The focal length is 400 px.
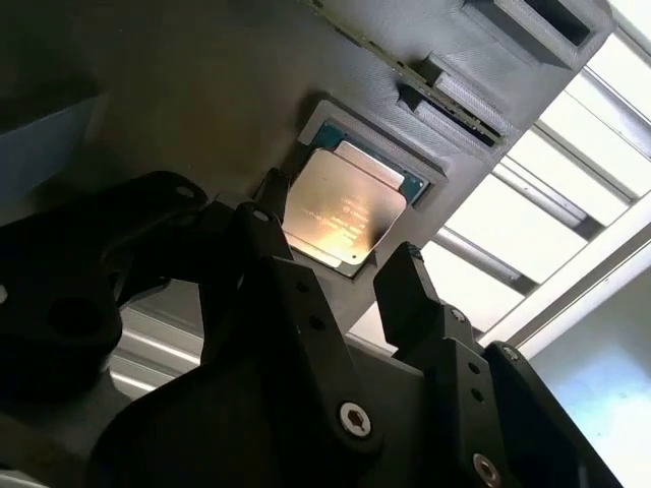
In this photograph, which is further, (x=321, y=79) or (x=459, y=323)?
(x=321, y=79)

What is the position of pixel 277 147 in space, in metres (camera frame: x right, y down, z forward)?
(-0.019, -0.037, 0.158)

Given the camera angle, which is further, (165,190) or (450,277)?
(450,277)

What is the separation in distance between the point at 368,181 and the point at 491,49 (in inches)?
2.44

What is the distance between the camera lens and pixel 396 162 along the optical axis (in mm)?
152

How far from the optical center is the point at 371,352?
0.089 m

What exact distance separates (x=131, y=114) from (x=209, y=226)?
0.248 ft

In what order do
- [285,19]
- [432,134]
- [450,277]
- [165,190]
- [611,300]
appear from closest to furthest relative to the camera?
[165,190] < [285,19] < [432,134] < [450,277] < [611,300]

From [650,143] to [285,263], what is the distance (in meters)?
0.169

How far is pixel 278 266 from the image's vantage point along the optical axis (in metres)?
0.090

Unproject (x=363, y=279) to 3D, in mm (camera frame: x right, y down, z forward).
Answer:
(18, 17, 187)

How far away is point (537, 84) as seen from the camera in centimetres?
14.5

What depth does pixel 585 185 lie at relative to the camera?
0.577ft

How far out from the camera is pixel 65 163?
150mm

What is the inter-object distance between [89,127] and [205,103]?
4.7cm

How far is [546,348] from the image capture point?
238 millimetres

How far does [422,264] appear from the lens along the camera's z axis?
14.1 centimetres

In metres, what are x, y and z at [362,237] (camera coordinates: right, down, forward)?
(0.015, -0.002, 0.163)

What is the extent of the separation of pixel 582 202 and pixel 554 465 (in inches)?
5.28

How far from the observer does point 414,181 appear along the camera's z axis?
0.155m

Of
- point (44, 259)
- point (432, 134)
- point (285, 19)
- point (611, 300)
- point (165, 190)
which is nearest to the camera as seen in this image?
point (44, 259)

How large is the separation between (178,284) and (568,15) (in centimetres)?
18.2
